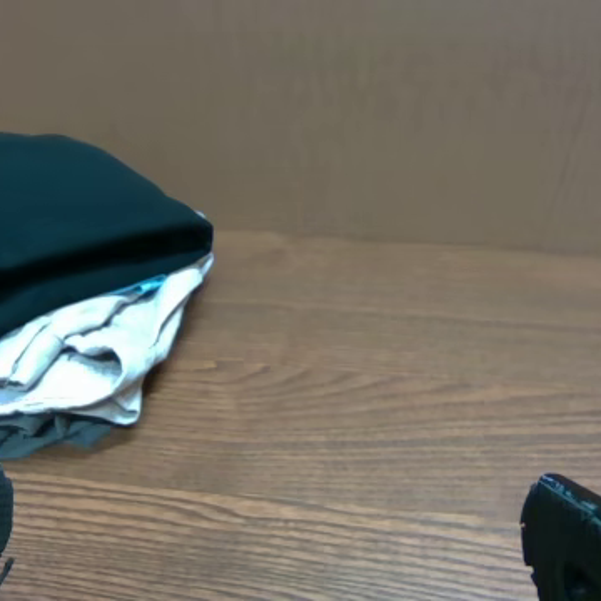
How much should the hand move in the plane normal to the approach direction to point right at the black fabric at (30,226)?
0.150 m to the left and 0.033 m down
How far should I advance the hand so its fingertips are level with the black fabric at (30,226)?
0.250 m
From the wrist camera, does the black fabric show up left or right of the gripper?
left
